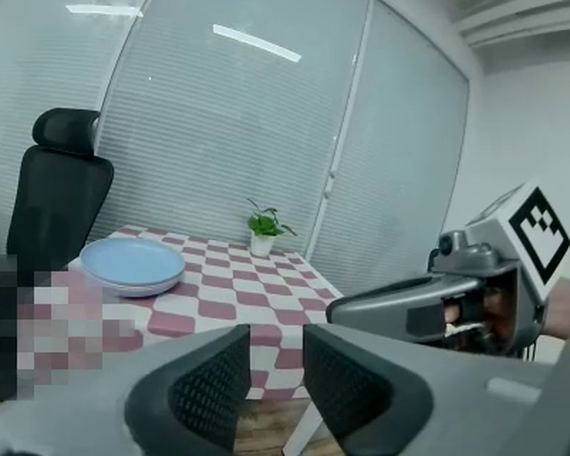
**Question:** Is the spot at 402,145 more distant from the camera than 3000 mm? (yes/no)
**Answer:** No

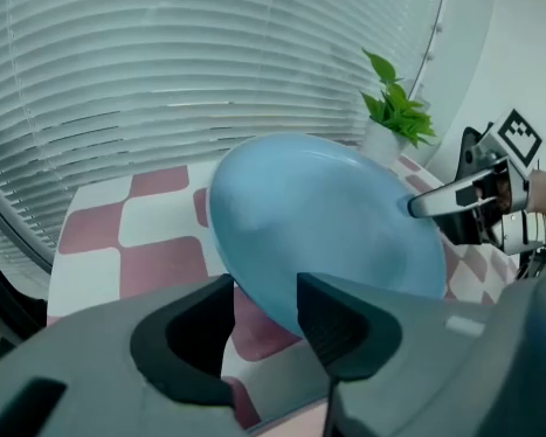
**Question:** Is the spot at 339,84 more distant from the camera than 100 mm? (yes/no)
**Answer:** Yes

